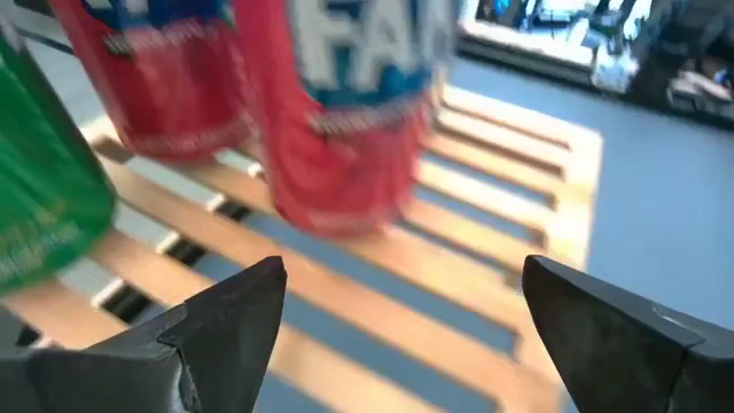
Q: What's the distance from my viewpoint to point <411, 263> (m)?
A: 0.151 meters
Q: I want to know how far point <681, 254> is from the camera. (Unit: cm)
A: 39.6 centimeters
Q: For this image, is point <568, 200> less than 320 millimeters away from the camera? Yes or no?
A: yes
